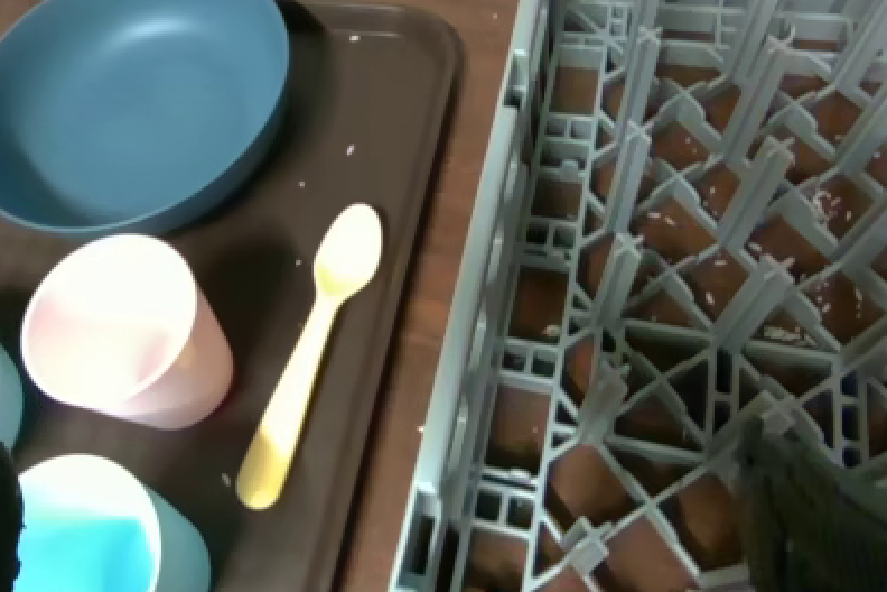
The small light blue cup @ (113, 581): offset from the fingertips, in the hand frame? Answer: left by 114 mm, then down by 209 mm, then forward by 161 mm
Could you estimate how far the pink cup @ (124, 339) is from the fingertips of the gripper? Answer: 272 mm
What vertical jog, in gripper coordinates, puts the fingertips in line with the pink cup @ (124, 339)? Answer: down by 116 mm
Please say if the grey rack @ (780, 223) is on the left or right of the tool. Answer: right
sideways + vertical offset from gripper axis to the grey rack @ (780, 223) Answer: right by 205 mm, then down by 72 mm
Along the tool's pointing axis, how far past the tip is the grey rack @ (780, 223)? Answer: 257 mm
